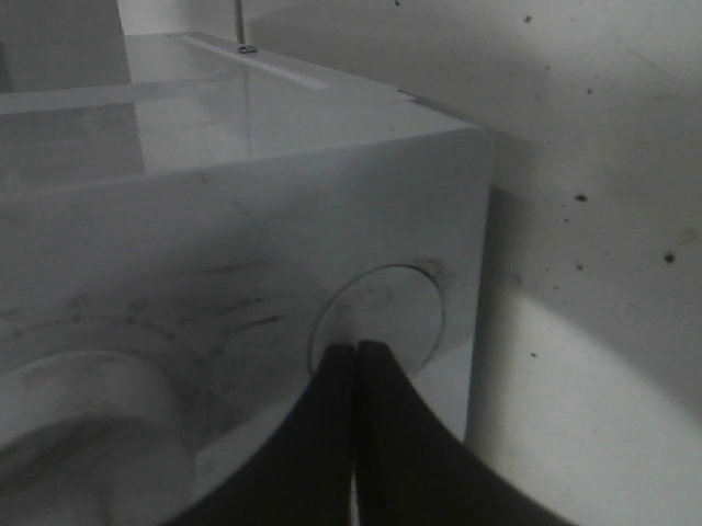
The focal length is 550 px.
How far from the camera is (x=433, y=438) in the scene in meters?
0.080

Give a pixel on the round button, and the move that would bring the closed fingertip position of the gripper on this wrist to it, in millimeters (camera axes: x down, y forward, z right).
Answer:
(396, 308), offset (-16, 6, 10)

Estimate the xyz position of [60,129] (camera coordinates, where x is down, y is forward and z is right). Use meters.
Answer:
(-0.024, 0.120, -0.063)

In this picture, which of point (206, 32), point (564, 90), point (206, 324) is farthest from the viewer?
point (206, 32)

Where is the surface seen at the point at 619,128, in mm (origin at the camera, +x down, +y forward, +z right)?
(-23, 114, 55)

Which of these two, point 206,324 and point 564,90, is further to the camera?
point 564,90

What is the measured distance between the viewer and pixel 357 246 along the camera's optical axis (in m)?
0.115

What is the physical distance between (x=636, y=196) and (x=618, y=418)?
52 millimetres

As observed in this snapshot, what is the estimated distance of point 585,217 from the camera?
0.413 ft

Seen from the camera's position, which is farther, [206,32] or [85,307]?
[206,32]

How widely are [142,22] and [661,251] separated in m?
0.676

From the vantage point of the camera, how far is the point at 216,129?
12.0cm

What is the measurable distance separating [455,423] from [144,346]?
9.0 centimetres

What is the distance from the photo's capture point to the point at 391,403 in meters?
0.090

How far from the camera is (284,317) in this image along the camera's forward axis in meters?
0.112

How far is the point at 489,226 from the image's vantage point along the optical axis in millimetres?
157

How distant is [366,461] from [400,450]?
0.061 feet

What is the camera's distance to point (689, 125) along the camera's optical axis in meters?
0.101
